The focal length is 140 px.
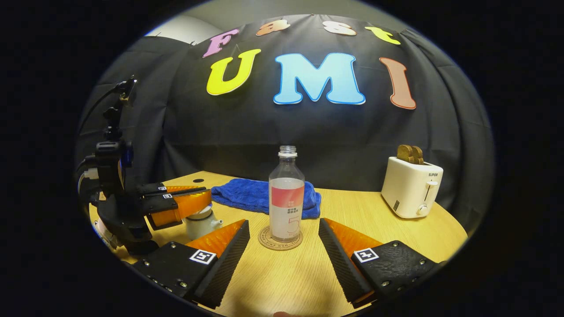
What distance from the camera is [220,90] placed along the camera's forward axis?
1.889 ft

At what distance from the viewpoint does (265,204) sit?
1.103 feet

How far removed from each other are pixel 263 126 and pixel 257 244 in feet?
1.544

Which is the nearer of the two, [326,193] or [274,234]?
[274,234]

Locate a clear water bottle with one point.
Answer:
[286, 198]

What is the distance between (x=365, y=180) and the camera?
17.55 inches

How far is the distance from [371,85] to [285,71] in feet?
1.139

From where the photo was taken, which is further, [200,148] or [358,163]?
[200,148]

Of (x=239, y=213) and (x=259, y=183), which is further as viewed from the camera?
(x=259, y=183)

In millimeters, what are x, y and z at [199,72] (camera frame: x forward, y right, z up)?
(581, -508, 621)

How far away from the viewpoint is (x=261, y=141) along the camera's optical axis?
0.560 metres

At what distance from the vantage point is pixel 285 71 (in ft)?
1.536

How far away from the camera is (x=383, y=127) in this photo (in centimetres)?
39.2

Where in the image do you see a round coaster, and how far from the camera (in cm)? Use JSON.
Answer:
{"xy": [280, 241], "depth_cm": 22.0}

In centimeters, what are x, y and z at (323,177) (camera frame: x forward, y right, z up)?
(50.1, 14.8, -6.4)

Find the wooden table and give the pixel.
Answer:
(286, 281)

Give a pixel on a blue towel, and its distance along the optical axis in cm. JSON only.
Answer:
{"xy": [246, 193], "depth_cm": 38.2}

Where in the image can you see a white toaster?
(412, 186)

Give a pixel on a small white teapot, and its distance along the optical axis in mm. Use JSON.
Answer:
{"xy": [198, 225], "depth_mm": 182}

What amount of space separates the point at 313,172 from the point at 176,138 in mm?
774

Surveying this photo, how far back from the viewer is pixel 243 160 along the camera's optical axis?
60.8 cm

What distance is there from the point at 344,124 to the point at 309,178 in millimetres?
255

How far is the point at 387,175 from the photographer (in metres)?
0.370
